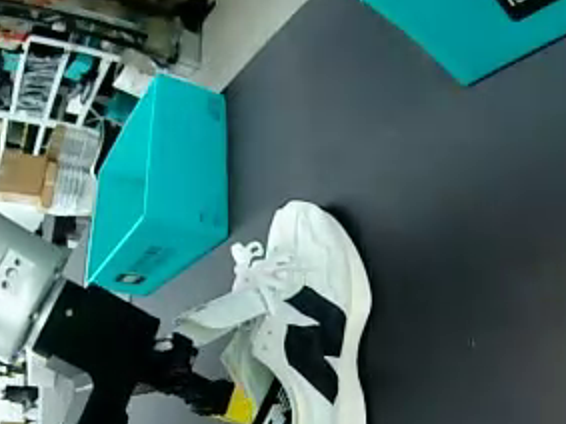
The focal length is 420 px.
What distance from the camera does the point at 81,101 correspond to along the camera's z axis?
3.664 metres

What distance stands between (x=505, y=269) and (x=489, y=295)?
2.4cm

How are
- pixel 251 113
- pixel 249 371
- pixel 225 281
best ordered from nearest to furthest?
pixel 249 371
pixel 225 281
pixel 251 113

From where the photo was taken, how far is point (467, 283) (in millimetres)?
318

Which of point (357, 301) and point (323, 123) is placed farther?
point (323, 123)

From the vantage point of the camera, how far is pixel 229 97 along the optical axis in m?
0.768

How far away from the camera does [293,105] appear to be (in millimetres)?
588

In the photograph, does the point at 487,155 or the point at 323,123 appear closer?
the point at 487,155

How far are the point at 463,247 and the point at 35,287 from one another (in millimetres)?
326

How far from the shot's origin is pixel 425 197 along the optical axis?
375 mm

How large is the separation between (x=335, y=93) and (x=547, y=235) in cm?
32.1

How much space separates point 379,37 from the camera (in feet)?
1.559

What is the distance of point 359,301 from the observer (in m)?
0.384

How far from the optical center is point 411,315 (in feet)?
1.157

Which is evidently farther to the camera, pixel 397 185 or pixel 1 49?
pixel 1 49

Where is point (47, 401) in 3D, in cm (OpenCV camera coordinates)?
(-134.7, 104.4, 194.9)

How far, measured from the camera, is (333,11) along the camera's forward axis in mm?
562

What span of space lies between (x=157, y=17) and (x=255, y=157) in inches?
128.85

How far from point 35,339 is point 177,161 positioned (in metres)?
0.433

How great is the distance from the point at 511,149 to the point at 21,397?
418.9cm

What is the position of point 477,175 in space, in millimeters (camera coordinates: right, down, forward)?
(166, -39, 335)

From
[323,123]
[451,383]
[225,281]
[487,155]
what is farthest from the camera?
[225,281]

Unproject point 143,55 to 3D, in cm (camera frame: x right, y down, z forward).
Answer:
(-108.5, -136.7, 322.7)
